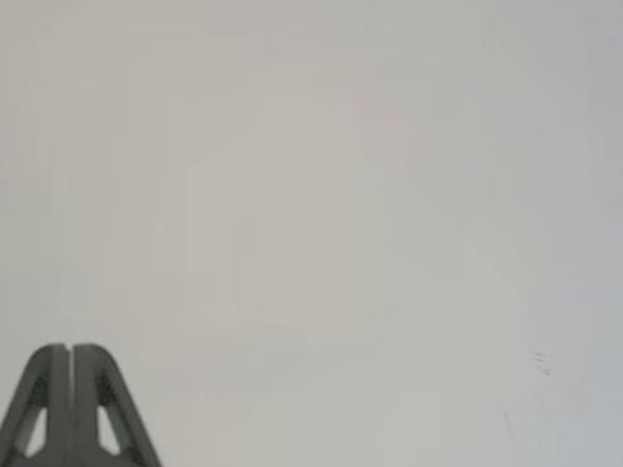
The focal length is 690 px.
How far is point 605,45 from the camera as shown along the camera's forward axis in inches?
20.92

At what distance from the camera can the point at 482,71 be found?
0.518m

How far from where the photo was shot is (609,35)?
529mm

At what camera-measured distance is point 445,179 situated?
550mm

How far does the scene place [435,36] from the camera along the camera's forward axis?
0.496 m

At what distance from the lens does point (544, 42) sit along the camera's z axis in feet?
1.706

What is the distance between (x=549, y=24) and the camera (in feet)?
1.690
